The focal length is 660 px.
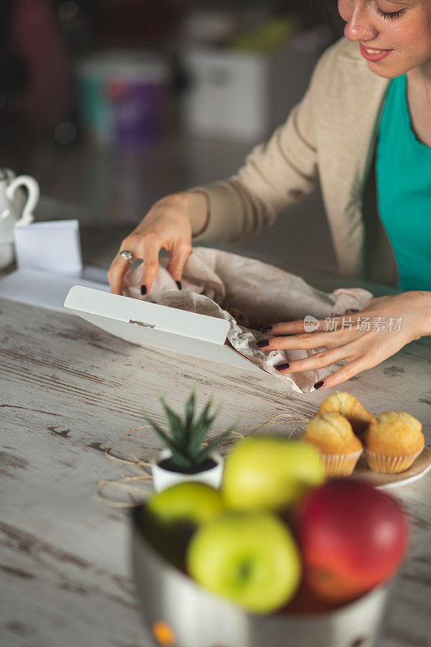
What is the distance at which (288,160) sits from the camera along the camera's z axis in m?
1.52

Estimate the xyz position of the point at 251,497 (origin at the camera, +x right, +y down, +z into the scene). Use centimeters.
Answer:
(3, 13, 49)

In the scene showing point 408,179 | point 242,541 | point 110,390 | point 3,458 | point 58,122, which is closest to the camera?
point 242,541

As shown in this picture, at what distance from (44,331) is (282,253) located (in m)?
2.10

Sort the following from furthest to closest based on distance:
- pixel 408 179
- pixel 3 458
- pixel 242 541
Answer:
1. pixel 408 179
2. pixel 3 458
3. pixel 242 541

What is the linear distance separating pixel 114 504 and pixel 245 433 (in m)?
0.19

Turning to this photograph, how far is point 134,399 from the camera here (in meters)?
0.88

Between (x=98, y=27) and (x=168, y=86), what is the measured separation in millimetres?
705

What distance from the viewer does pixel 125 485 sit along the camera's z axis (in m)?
0.71

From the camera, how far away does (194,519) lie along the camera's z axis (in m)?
0.49

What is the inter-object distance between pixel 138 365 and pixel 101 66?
3918mm

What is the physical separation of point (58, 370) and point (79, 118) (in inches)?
157

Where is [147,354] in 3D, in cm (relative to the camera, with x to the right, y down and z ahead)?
(-10, 5, 101)

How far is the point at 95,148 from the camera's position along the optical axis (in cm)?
452

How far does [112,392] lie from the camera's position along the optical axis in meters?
0.90

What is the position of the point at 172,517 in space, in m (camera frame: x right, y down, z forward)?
(-0.03, 0.14, 0.49)

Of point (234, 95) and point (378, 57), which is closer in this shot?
point (378, 57)

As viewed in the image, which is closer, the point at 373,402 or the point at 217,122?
the point at 373,402

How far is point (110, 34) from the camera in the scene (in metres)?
4.87

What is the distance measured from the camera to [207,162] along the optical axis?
419 centimetres

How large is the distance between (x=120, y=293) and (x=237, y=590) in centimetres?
68

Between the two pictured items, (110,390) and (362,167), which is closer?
(110,390)

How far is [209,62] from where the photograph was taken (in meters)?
4.70
